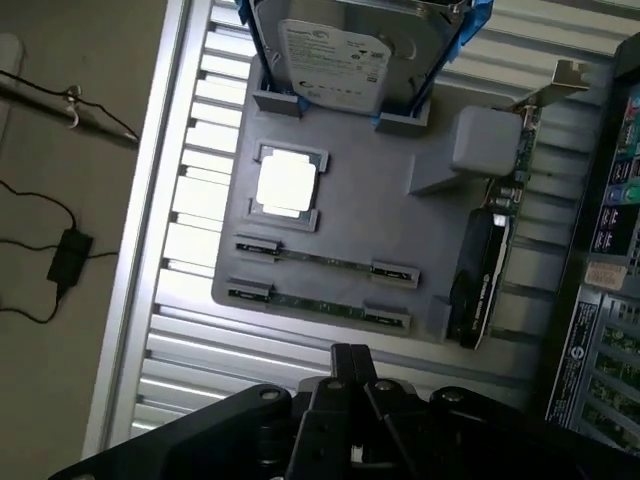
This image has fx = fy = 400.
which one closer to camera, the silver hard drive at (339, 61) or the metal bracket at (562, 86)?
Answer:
metal bracket
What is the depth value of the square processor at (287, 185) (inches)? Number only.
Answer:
12.0
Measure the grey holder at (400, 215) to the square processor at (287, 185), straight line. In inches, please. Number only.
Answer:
3.7
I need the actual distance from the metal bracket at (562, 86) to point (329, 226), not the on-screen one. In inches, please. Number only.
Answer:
7.1
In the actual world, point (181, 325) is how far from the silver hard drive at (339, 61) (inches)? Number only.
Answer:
9.5
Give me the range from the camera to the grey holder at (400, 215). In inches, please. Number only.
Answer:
12.5
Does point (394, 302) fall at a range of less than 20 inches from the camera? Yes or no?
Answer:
yes
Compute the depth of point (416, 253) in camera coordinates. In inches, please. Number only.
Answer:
12.5
